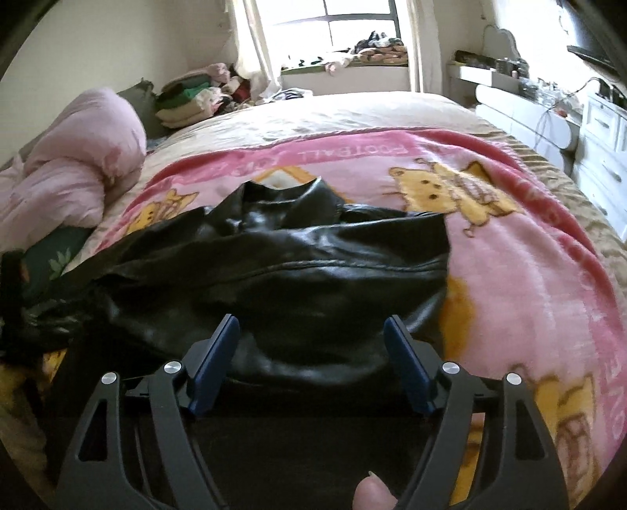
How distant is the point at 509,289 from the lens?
0.178 meters

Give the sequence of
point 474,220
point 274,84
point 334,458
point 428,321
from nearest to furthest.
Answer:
1. point 334,458
2. point 428,321
3. point 474,220
4. point 274,84

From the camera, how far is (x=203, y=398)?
6.5 cm

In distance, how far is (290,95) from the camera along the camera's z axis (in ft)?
6.487

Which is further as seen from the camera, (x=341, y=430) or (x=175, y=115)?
(x=175, y=115)

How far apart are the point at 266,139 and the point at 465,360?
741mm

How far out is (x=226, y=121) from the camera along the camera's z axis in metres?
1.212

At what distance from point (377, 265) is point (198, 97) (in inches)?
79.24

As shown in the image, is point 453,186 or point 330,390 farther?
point 453,186

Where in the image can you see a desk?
(588,130)

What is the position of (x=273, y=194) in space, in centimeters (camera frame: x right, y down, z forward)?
(-6.0, -10.0, 36.9)

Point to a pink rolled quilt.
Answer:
(75, 173)

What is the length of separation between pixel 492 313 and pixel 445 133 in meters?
0.473

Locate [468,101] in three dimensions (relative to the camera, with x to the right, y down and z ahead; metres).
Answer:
(1.657, -1.639, 1.725)

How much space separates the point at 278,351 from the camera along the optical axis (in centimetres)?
17.3

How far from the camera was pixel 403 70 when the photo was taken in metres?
1.827

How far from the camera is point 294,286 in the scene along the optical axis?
194 mm

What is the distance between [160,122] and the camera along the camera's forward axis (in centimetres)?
150.4

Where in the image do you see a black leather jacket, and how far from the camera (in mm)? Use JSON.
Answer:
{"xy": [298, 271], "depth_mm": 198}

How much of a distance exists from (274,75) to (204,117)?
981 mm
